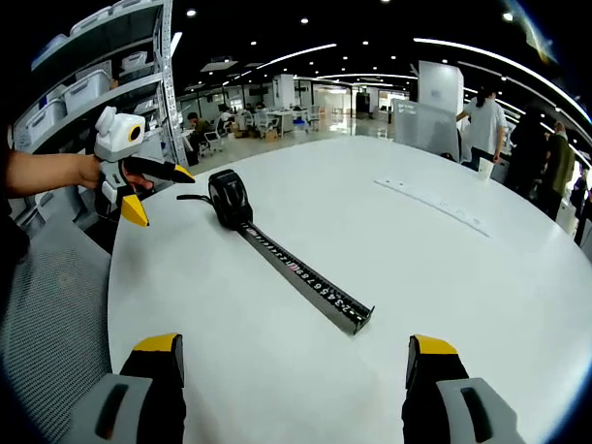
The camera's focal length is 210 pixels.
Tell me how far into the scene the spot at 350,364 sits, measured from the camera. Give it in cm.

13.8 centimetres

Depth to the spot at 227,241, please. Give it in cm.

28.7 centimetres

need distance the spot at 142,275 to the spot at 224,390
Give it in cm.

20.9 centimetres

whats closer to the camera the spot at 305,95 or the spot at 224,390

the spot at 224,390

Please determine how far apart the spot at 360,365 and the spot at 305,95 are. Give it in cm.

629.7 centimetres

